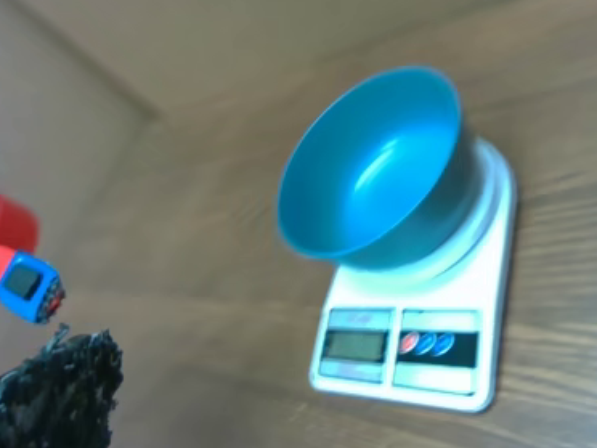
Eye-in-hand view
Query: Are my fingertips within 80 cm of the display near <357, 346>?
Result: Yes.
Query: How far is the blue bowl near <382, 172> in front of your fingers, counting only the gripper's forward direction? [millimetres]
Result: 352 mm.
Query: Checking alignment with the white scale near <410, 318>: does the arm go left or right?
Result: Right.
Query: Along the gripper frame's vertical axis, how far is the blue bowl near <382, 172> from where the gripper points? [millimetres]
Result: 123 mm down.
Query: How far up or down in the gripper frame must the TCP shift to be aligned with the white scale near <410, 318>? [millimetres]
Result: 186 mm down.
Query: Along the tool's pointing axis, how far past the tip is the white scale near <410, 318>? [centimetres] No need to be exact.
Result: 23 cm.
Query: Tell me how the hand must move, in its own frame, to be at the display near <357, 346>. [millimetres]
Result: 16 mm left, 217 mm down and 238 mm forward.
